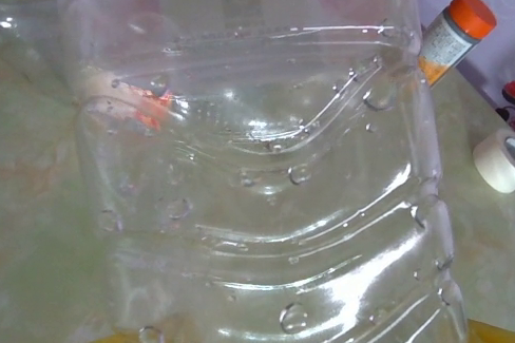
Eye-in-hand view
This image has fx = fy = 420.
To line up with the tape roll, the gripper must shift right.
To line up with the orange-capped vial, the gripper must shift right.
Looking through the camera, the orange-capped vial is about 42.3 centimetres away.
